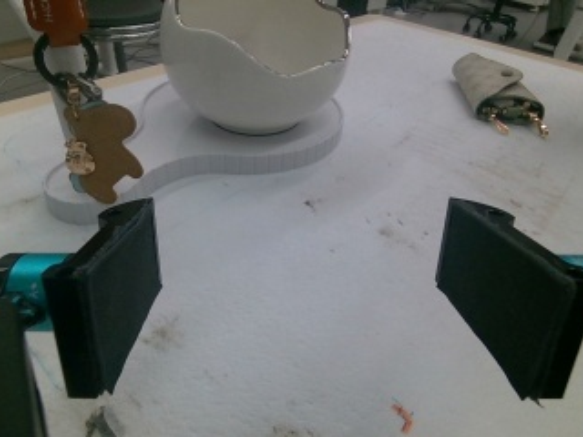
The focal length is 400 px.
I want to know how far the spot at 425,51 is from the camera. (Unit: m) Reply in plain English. Roughly 0.57 m from the viewpoint.
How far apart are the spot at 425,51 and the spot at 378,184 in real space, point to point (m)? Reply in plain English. Roughly 0.37 m in a straight line.
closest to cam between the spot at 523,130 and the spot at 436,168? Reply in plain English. It looks like the spot at 436,168 is nearer.
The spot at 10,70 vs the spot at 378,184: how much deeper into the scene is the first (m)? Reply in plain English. That's about 1.62 m.
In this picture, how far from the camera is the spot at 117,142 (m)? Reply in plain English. Roughly 0.20 m from the viewpoint.
